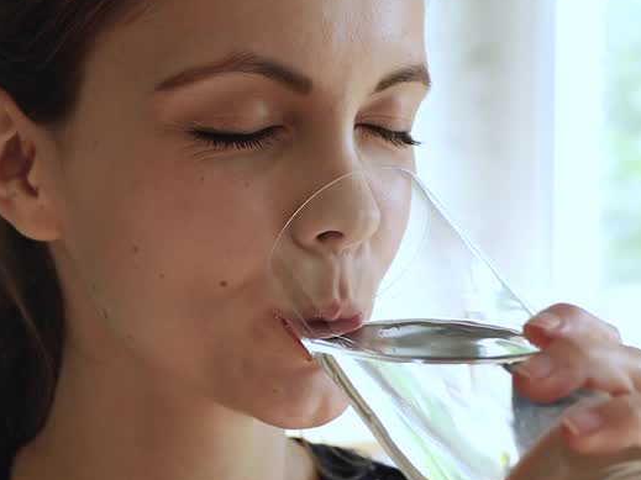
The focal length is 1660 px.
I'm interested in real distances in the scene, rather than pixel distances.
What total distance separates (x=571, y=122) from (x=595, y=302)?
1.37 ft

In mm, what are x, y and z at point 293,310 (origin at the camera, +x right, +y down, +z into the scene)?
(-14, 36, 858)

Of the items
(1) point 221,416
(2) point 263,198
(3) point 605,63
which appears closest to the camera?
(2) point 263,198

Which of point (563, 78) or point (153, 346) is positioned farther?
point (563, 78)

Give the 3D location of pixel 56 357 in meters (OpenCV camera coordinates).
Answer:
(-0.20, 0.09, 1.26)

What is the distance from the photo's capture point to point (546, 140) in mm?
3571

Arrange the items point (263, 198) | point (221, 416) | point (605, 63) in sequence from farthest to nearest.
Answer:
point (605, 63)
point (221, 416)
point (263, 198)

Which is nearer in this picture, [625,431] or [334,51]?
[625,431]

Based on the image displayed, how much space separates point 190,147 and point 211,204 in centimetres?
4

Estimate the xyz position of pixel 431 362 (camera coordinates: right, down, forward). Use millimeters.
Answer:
(50, 56, 761)

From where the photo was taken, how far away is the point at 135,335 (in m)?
1.02

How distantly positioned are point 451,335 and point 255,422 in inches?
13.9

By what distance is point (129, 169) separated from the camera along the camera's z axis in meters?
1.00

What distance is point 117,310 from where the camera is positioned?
102cm

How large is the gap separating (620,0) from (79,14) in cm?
244

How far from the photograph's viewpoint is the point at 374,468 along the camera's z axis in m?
1.24

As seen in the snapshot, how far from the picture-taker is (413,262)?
820 mm

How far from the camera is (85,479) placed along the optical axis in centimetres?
115

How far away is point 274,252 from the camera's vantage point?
869 mm

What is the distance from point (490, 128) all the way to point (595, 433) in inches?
119

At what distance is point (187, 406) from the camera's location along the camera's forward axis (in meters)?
1.12

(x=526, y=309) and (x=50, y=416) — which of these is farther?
(x=50, y=416)

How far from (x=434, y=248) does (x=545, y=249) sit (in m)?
2.76
